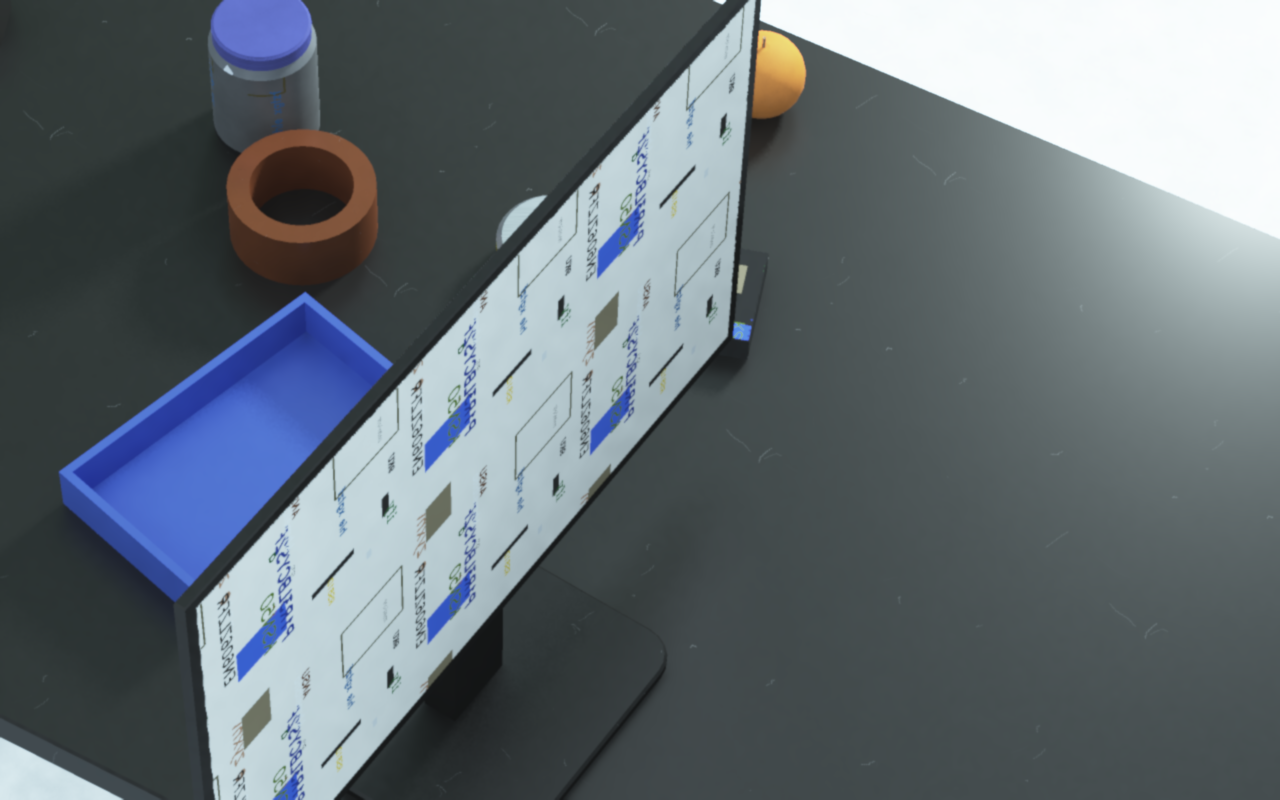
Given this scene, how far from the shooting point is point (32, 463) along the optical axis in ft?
9.022

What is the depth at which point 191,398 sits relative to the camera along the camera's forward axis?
9.062 feet

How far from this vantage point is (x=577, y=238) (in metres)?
2.363

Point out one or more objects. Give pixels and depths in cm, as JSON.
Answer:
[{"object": "monitor", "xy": [474, 481], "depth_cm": 240.8}]

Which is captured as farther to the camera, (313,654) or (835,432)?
(835,432)

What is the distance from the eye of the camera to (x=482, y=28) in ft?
9.898

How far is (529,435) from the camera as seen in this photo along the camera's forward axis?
2453mm

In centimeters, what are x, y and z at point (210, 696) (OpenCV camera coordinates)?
(-24.1, 16.7, 220.9)

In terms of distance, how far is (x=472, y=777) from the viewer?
2.593 m

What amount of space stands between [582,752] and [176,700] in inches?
10.84

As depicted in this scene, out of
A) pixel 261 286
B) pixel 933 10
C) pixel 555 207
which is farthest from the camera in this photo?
pixel 933 10

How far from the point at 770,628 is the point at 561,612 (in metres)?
0.143

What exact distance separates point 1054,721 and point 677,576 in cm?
27.7

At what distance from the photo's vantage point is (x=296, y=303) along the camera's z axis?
9.182 ft

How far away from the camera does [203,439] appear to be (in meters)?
2.764

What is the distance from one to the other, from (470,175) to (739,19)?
0.539 m

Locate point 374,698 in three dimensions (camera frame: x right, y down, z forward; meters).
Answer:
(-0.165, 0.185, 2.437)
